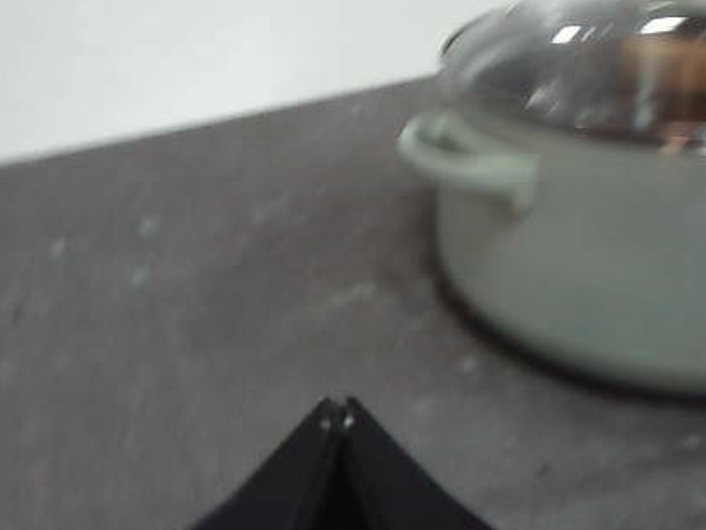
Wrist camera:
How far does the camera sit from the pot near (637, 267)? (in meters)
0.322 meters
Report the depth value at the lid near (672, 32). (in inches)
14.5 inches
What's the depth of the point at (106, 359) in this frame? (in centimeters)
43.3 centimeters
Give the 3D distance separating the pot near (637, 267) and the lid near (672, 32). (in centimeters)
12.3 centimeters
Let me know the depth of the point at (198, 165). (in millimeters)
661 millimeters
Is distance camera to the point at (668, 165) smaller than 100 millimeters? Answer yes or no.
No
